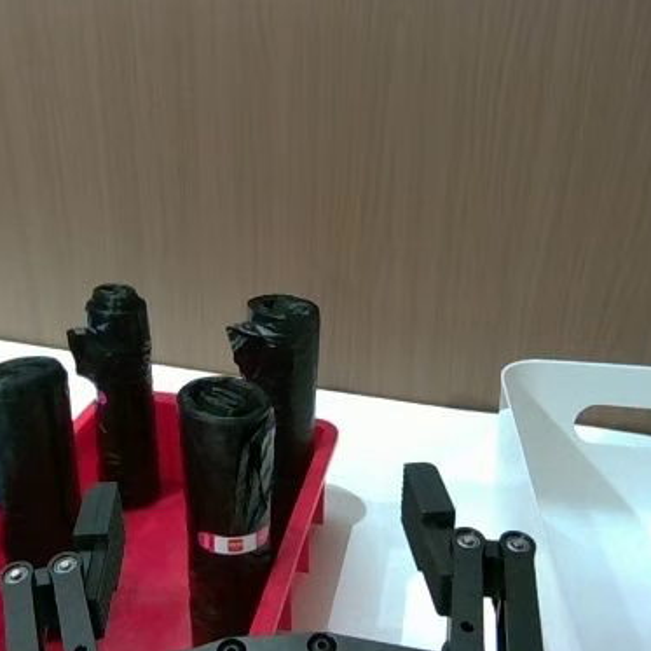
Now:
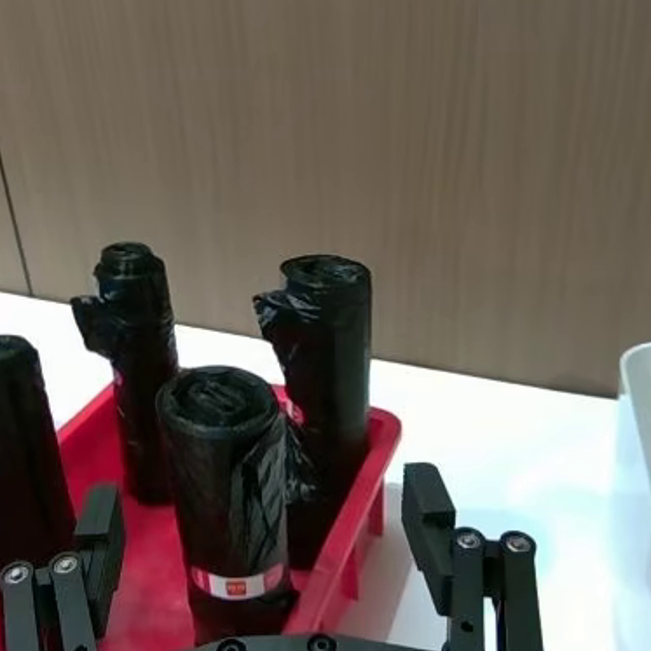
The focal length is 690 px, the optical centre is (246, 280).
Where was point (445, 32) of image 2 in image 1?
[363, 119]
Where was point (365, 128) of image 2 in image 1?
[297, 191]
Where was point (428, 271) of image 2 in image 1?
[347, 310]
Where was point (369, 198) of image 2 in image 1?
[298, 249]
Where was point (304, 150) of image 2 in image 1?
[244, 208]
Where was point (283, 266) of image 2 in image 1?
[249, 302]
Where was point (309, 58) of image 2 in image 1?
[251, 133]
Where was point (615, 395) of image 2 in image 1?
[496, 409]
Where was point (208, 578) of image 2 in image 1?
[213, 539]
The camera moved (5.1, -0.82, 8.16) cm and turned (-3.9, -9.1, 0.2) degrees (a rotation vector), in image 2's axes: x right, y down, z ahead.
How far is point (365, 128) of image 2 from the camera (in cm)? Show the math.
Match in image 1: (297, 191)
Lens distortion: small
Corrected for the turn = (297, 191) rotated by (3.9, 9.1, -0.2) degrees = (410, 139)
Parallax in x = 410 - 365 = 45 px
Pixels from centre = 410 - 246 = 164 px
Depth = (focal length * move right - pixels from centre * move ahead) / parallax = (690 * 5.1 - 164 * 8.16) / 45 = (3519 - 1338.24) / 45 = 2180.76 / 45 = 48.5 cm
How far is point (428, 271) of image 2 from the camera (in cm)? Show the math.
Match in image 1: (347, 310)
Lens distortion: small
Corrected for the turn = (347, 310) rotated by (3.9, 9.1, -0.2) degrees = (463, 263)
Parallax in x = 463 - 428 = 35 px
Pixels from centre = 463 - 246 = 217 px
Depth = (focal length * move right - pixels from centre * move ahead) / parallax = (690 * 5.1 - 217 * 8.16) / 35 = (3519 - 1770.72) / 35 = 1748.28 / 35 = 50.0 cm
